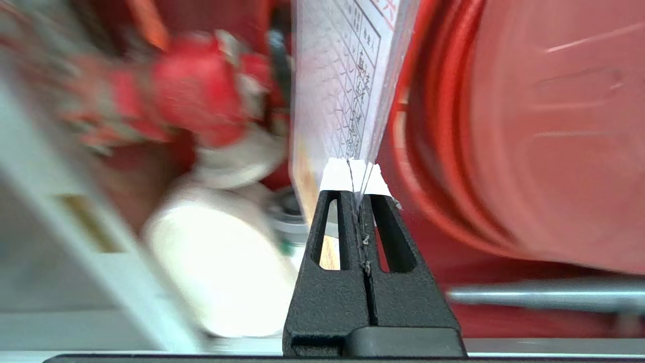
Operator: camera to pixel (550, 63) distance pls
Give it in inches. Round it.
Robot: approx. 10 inches
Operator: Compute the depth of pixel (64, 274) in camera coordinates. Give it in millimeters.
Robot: approx. 458 millimeters
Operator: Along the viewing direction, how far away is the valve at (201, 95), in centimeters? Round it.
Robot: approx. 32 centimeters
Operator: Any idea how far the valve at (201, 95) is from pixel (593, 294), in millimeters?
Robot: approx. 552 millimeters
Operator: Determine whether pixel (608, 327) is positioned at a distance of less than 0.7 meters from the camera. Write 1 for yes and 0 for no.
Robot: 1
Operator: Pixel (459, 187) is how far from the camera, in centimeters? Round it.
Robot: approx. 32 centimeters
